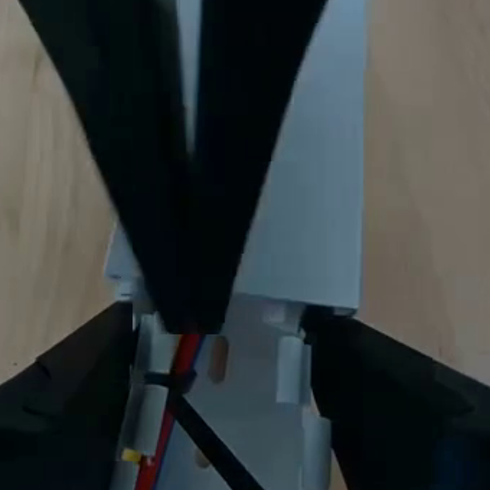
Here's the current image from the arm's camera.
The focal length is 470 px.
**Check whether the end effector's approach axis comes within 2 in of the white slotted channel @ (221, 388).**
yes

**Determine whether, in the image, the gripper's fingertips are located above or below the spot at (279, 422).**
above

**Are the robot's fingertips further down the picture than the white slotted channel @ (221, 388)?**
no

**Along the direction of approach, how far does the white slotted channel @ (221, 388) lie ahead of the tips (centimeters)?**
around 0.9 cm

